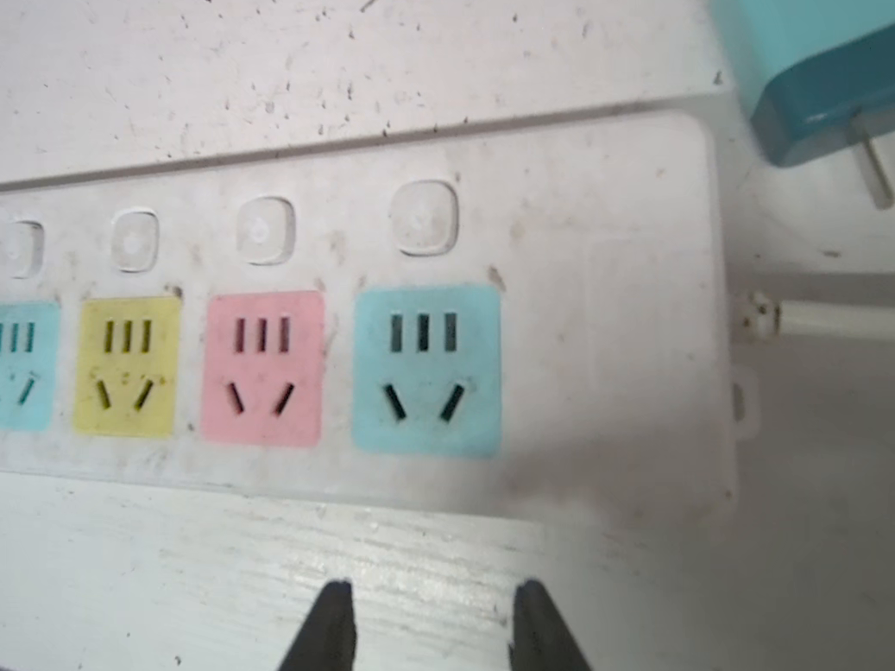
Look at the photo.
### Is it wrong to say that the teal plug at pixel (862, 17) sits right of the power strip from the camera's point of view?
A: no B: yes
A

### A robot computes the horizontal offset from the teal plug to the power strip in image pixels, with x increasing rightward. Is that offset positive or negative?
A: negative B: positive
A

